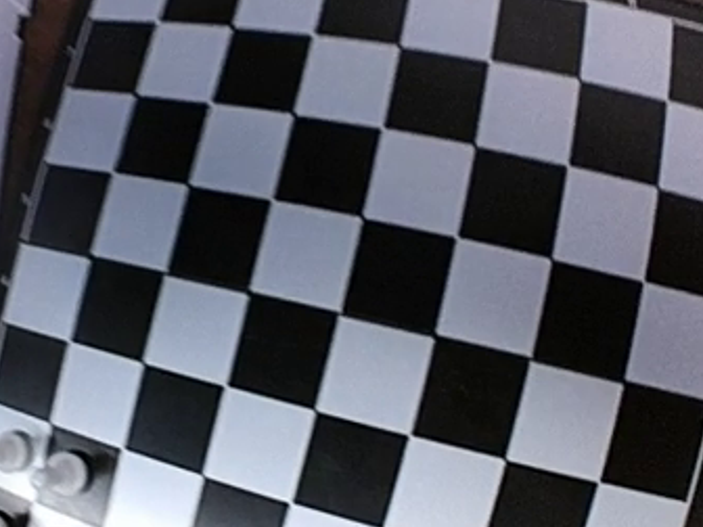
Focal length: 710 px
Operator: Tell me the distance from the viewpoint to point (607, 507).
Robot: 207 millimeters
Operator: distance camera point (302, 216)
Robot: 237 millimeters
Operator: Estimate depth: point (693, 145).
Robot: 222 millimeters
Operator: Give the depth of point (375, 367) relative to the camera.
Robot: 225 millimeters
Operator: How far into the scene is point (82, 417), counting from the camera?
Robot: 237 millimeters
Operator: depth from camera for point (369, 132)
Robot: 239 millimeters
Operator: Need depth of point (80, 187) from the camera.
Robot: 253 millimeters
